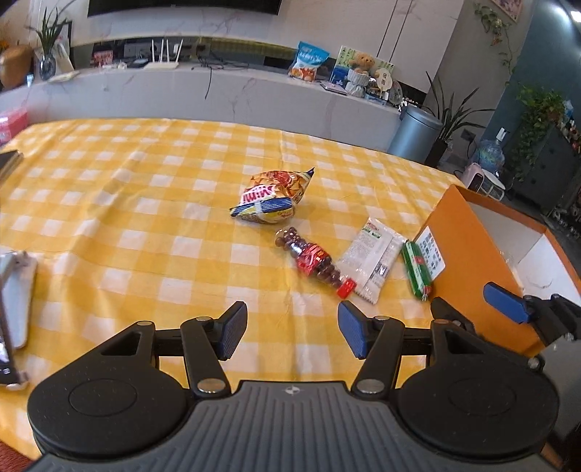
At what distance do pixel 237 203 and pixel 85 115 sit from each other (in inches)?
65.45

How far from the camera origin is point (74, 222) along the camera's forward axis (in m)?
0.241

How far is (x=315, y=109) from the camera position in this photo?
1408 millimetres

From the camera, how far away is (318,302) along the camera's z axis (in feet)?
0.844

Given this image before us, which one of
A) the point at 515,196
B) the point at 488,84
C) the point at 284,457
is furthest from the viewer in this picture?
the point at 515,196

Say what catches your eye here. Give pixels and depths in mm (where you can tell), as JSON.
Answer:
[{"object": "white packet", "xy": [372, 257], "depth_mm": 305}, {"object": "bin", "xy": [414, 134], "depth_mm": 1360}, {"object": "orange box", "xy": [468, 247], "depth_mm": 239}, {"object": "marble TV bench", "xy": [218, 94], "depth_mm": 1284}, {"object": "small cola-shaped candy bottle", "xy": [312, 260], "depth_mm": 260}, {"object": "dark book", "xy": [8, 161]}]

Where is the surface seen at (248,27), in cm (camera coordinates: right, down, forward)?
(-25.0, -127.4, 120.4)

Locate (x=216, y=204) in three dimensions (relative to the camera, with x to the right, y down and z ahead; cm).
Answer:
(-9.1, -4.7, 32.0)

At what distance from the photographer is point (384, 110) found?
1.419 m

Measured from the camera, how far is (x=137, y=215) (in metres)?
0.276

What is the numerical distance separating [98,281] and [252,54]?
164.9 cm

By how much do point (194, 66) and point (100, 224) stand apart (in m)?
1.441

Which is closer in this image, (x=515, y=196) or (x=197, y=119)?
(x=197, y=119)

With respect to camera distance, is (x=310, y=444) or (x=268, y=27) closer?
(x=310, y=444)

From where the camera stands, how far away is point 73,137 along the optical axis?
1.191 ft

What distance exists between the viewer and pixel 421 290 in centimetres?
27.9

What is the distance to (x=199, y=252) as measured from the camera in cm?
26.5

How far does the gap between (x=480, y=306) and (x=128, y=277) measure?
33.8 cm
